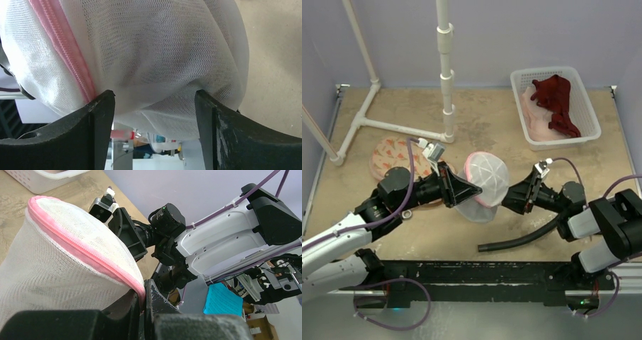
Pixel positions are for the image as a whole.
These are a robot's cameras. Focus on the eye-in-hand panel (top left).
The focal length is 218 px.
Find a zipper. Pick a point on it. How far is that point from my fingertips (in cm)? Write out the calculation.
Where the fingertips would meet: at (154, 93), depth ~ 15.0 cm
Zipper: at (63, 50), depth ~ 11.4 cm
Forward = object depth - fingertip depth = 11.4 - 15.0 = -3.6 cm
Right of the fingertips ~ -4.8 cm
Down from the fingertips ~ -2.6 cm
Straight-line distance = sqrt(forward**2 + right**2 + down**2) = sqrt((-3.6)**2 + (-4.8)**2 + (-2.6)**2) = 6.5 cm
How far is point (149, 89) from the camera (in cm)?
14.5
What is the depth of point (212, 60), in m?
0.131
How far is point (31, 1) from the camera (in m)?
0.108
